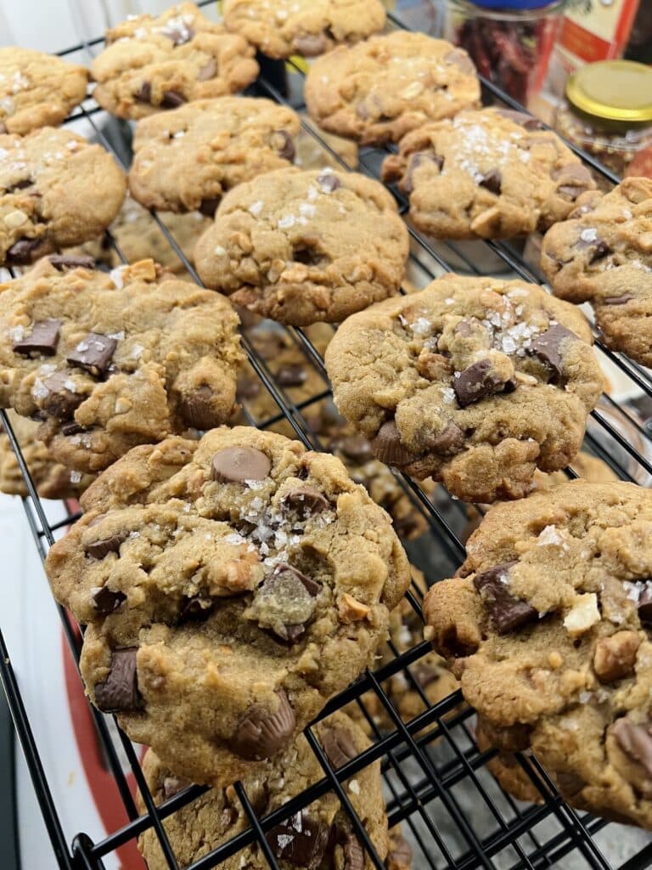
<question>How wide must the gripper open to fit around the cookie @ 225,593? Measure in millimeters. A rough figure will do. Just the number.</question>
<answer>86</answer>
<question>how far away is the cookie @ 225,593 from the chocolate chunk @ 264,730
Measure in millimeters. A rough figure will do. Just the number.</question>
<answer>36</answer>
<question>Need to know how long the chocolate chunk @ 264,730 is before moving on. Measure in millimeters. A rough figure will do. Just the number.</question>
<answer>17</answer>
